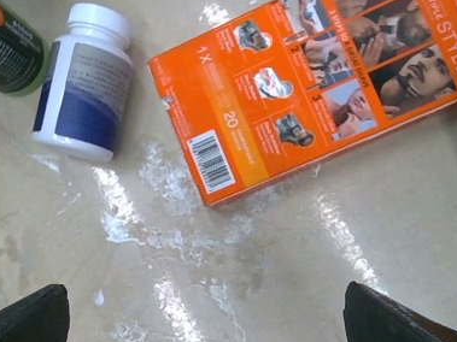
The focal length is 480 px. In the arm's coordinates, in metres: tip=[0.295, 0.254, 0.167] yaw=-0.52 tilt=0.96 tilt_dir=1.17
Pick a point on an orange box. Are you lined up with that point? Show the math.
Orange box: pixel (367, 48)
Spot straight below the gripper: (247, 282)
Error right in the image ≈ 0.071 m
Error up in the image ≈ 0.134 m
Image right, in the arm's axes = (cos(yaw), sin(yaw)) = (cos(-0.52), sin(-0.52)) = (0.868, -0.497)
Image up, in the arm's axes = (-sin(yaw), cos(yaw)) = (0.497, 0.868)
Move = error right × image right + error up × image up = 0.071 × (0.868, -0.497) + 0.134 × (0.497, 0.868) = (0.128, 0.081) m
Target = tip + move = (0.295, 0.254) + (0.128, 0.081) = (0.423, 0.335) m
Length of the move = √(0.128² + 0.081²) = 0.151 m
Lined up (within 0.02 m)? 0.151 ≥ 0.02, so no
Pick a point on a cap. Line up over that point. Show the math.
Cap: pixel (92, 13)
Spot straight below the gripper: (247, 282)
Error right in the image ≈ -0.087 m
Error up in the image ≈ 0.159 m
Image right, in the arm's axes = (cos(yaw), sin(yaw)) = (cos(-0.52), sin(-0.52)) = (0.868, -0.497)
Image up, in the arm's axes = (-sin(yaw), cos(yaw)) = (0.497, 0.868)
Move = error right × image right + error up × image up = -0.087 × (0.868, -0.497) + 0.159 × (0.497, 0.868) = (0.004, 0.181) m
Target = tip + move = (0.295, 0.254) + (0.004, 0.181) = (0.299, 0.435) m
Length of the move = √(0.004² + 0.181²) = 0.181 m
Lined up to begin with (within 0.02 m)? 0.181 ≥ 0.02, so no
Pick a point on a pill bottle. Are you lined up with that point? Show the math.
Pill bottle: pixel (86, 86)
Spot straight below the gripper: (247, 282)
Error right in the image ≈ -0.089 m
Error up in the image ≈ 0.114 m
Image right, in the arm's axes = (cos(yaw), sin(yaw)) = (cos(-0.52), sin(-0.52)) = (0.868, -0.497)
Image up, in the arm's axes = (-sin(yaw), cos(yaw)) = (0.497, 0.868)
Move = error right × image right + error up × image up = -0.089 × (0.868, -0.497) + 0.114 × (0.497, 0.868) = (-0.021, 0.143) m
Target = tip + move = (0.295, 0.254) + (-0.021, 0.143) = (0.274, 0.397) m
Length of the move = √((-0.021)² + 0.143²) = 0.145 m
Lined up (within 0.02 m)? 0.145 ≥ 0.02, so no
